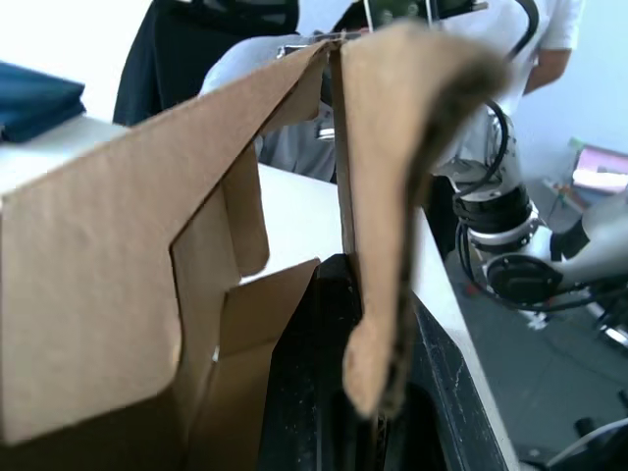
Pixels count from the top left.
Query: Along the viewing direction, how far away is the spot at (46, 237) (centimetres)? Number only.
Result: 6.9
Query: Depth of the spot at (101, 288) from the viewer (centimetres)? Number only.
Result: 6.6
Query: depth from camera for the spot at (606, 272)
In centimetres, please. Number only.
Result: 33.3
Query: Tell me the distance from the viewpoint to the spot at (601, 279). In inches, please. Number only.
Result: 13.3
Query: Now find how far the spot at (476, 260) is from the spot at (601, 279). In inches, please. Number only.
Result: 4.1
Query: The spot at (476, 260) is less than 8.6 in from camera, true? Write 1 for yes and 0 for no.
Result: 0
